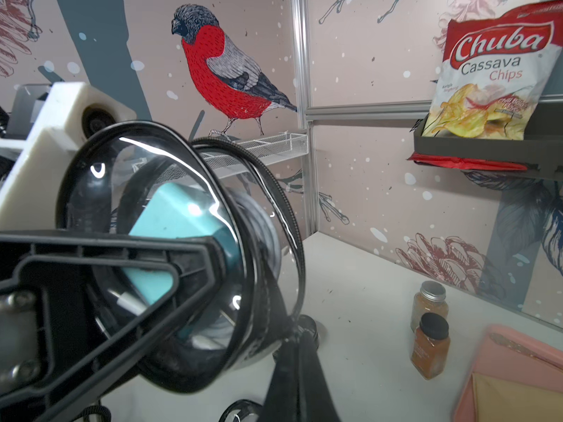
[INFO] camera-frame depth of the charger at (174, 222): 9.4 centimeters
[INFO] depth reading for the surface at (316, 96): 76.5 centimeters
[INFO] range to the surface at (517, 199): 47.6 centimeters
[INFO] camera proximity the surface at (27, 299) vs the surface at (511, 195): The surface at (27, 299)
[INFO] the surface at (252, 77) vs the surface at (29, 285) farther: The surface at (252, 77)
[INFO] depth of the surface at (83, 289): 10.1 centimeters
